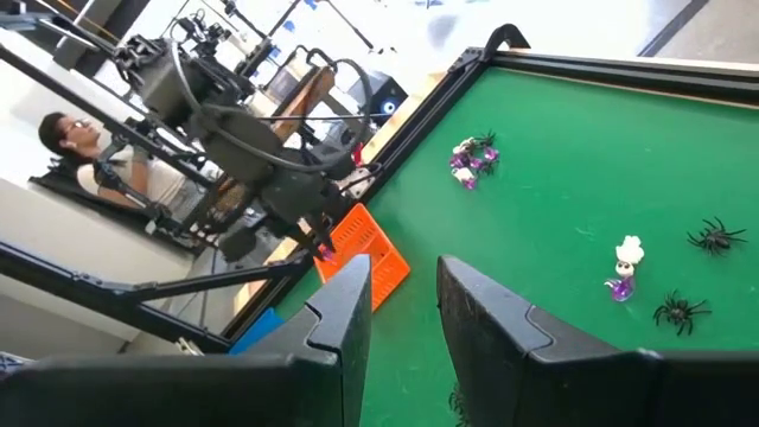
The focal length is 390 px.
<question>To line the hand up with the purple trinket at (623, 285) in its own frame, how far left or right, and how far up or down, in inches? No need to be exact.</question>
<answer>8 in to the right, 4 in down</answer>
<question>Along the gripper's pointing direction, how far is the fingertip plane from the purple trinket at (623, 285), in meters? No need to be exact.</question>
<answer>0.18 m</answer>
